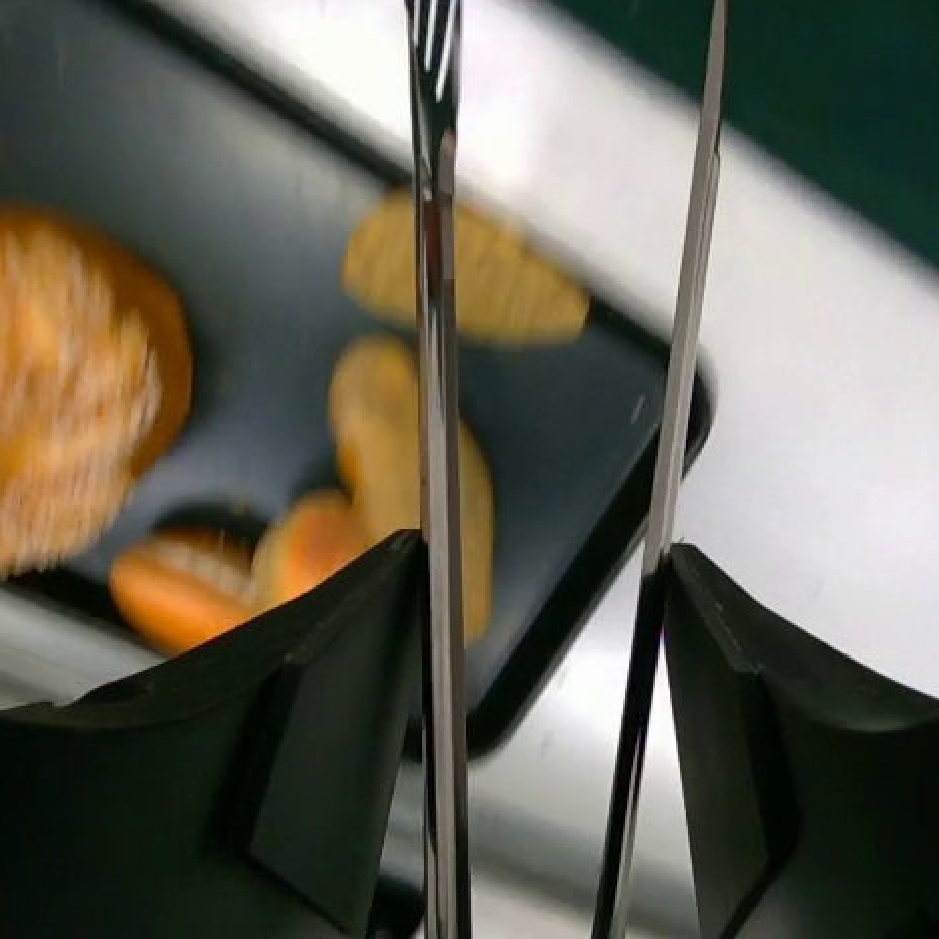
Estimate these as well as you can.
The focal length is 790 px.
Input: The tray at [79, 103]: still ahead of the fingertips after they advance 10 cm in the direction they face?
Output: yep
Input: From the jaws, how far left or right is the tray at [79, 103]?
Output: left: 18.5 cm
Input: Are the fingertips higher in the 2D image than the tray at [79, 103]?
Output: nope
